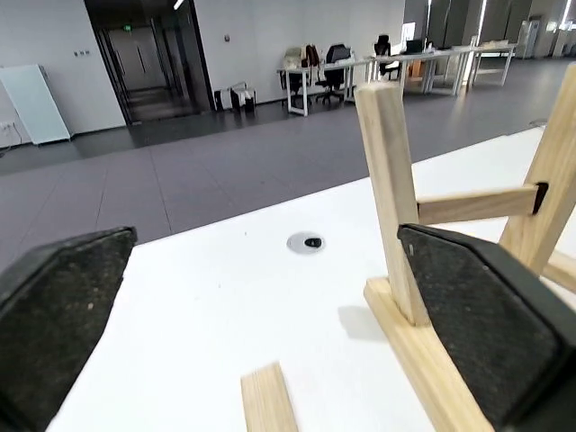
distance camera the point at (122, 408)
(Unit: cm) Approximately 23.8 cm
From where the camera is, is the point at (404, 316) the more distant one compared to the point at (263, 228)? No
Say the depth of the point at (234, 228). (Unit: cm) Approximately 46.7 cm
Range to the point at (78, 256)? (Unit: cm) Approximately 6.9 cm
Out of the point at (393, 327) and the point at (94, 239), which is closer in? The point at (94, 239)
